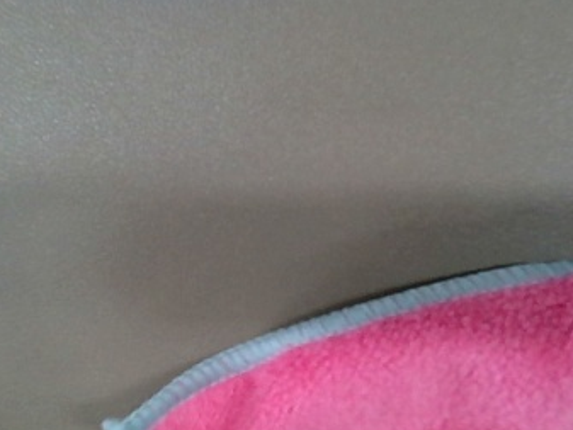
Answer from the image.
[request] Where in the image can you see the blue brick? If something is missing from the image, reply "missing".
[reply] missing
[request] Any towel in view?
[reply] Yep.
